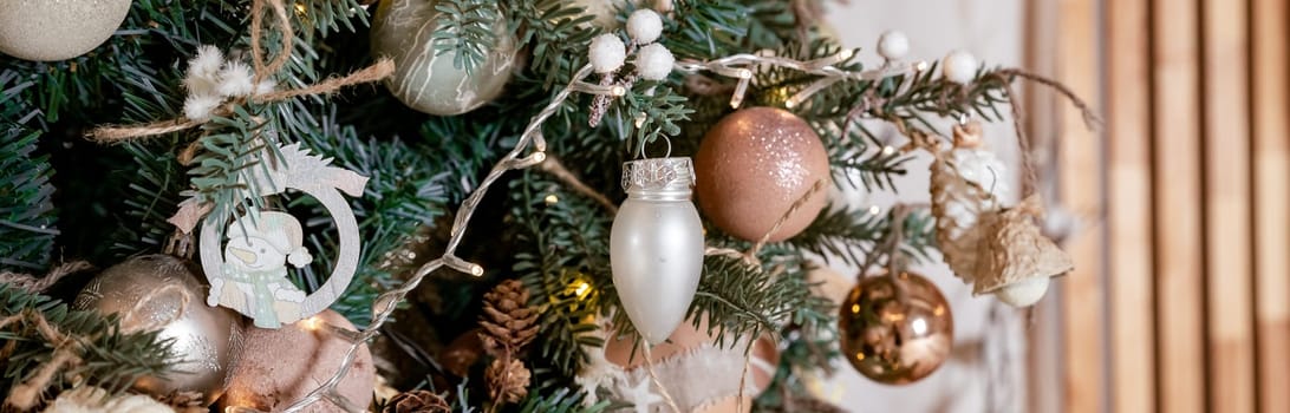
How far off is the rose gold glitter ball located at x=760, y=172 from the wooden snowman ornament located at x=277, y=240? (Unit: cm)
approximately 21.8cm
How far off is the spot at x=604, y=309 from the spot at x=652, y=212? (Unit: cm)
approximately 9.3cm
How far off is the spot at x=239, y=139 from the spot at x=163, y=244? (Unit: cm)
approximately 7.4cm
